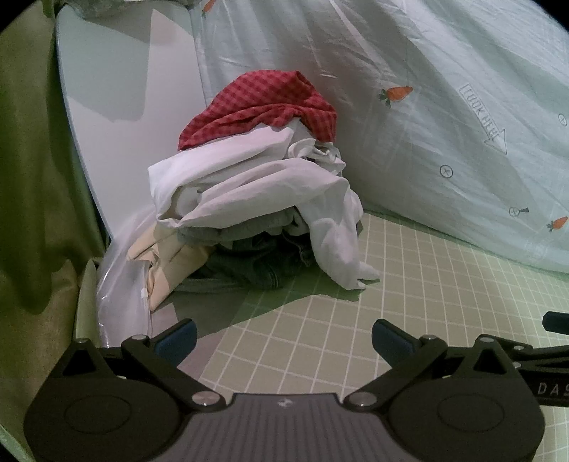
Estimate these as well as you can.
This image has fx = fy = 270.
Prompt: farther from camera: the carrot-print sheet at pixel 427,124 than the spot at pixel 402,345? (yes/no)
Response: Yes.

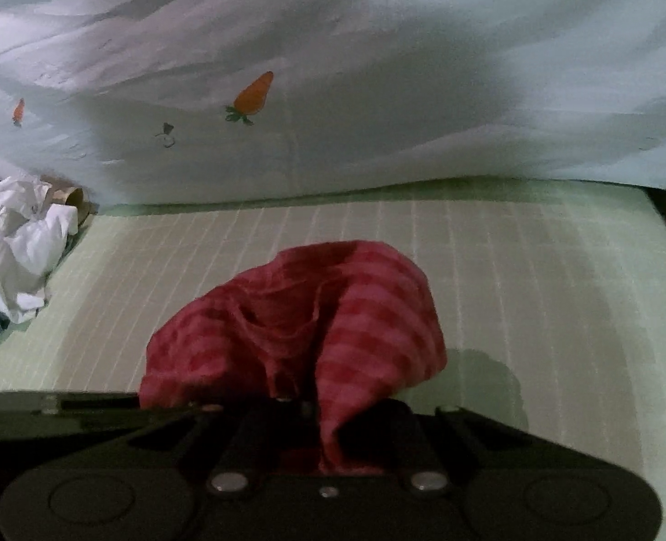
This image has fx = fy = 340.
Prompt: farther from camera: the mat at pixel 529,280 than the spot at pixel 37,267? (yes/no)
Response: No.

